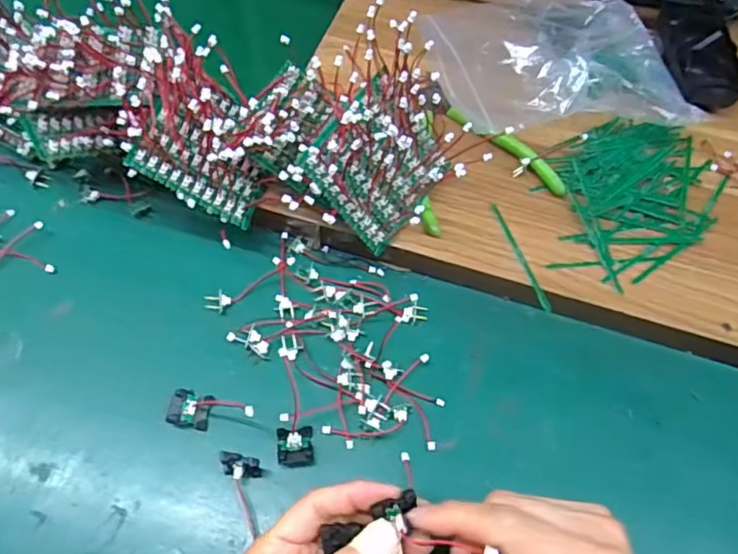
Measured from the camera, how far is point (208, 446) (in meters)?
0.35

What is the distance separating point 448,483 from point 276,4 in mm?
832

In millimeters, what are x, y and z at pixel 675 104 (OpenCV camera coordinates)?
(225, -126, 423)

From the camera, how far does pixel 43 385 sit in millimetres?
366

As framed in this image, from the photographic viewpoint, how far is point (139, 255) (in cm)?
40.8

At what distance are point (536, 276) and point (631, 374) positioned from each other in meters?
0.09

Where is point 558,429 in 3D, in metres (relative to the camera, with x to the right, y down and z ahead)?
(0.118, 0.095, 0.359)

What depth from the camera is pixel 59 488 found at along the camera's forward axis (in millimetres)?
334

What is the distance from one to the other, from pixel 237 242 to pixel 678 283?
0.987ft

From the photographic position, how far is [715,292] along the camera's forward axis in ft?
1.24

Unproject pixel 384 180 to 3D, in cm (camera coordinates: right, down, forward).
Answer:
(1.0, -6.1, 37.1)

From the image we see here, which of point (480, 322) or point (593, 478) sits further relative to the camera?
point (480, 322)

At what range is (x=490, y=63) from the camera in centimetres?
47.1

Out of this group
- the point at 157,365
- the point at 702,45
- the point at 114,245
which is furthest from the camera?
the point at 702,45

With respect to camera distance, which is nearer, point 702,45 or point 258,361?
point 258,361

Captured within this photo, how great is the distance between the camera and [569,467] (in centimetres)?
34.8

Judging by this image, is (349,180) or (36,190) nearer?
(349,180)

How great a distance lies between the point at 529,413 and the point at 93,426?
0.27 m

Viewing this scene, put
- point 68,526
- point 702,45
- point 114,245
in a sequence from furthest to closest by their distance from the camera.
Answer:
point 702,45, point 114,245, point 68,526

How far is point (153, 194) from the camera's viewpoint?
432mm

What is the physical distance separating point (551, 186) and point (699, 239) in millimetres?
106

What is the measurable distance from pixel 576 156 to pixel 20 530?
42.3 centimetres

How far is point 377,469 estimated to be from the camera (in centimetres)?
34.5
